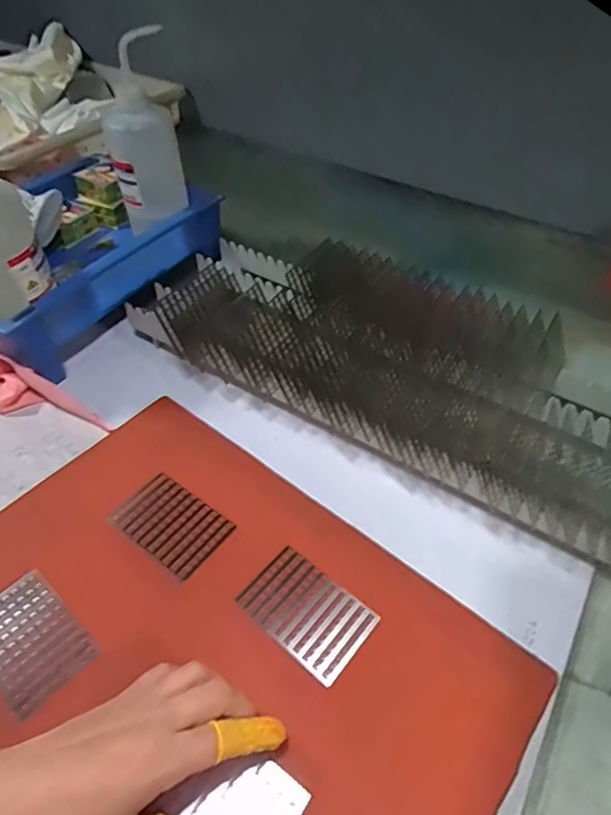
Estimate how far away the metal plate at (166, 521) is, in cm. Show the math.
Edge pixels: (136, 493), (210, 556)
Actual size: about 7.5 cm
Size in pixels = sqrt((210 - 136)^2 + (556 - 493)^2) = 97 px
Focal length: about 540 px
Distance = focal length * actual size / size in pixels = 540 * 7.5 / 97 = 41.8 cm
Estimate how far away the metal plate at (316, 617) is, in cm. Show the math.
Edge pixels: (260, 573), (355, 654)
Actual size: about 8.6 cm
Size in pixels = sqrt((355 - 260)^2 + (654 - 573)^2) = 125 px
Distance = focal length * actual size / size in pixels = 540 * 8.6 / 125 = 37.2 cm
